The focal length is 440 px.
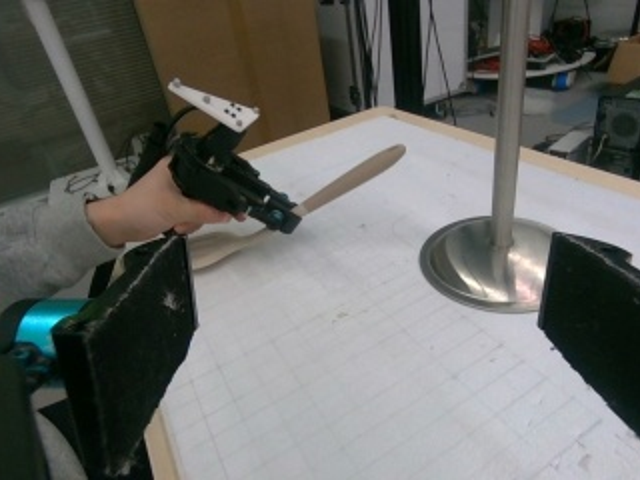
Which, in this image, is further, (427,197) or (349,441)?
(427,197)

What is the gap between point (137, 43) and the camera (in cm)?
238.6

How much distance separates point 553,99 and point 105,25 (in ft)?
8.481

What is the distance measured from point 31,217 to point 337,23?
219.5cm

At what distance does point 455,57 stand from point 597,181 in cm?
227.9

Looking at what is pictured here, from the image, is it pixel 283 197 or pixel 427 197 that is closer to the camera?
pixel 283 197

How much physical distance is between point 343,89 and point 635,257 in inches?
88.19

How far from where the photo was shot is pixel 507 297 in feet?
1.192

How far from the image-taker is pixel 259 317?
15.77 inches

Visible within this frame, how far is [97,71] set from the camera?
2341 millimetres

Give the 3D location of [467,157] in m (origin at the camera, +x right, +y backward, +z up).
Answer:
(0.206, -0.609, 0.117)

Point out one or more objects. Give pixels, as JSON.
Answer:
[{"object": "spoon", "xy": [355, 179]}]

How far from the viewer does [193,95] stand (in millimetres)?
391

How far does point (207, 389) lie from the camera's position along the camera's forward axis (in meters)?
0.340

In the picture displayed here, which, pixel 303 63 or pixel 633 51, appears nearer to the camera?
pixel 303 63

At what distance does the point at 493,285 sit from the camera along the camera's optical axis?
37.5 cm

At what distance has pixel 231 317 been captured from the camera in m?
0.406

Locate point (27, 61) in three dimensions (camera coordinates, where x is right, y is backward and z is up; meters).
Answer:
(-1.530, -2.255, 0.935)
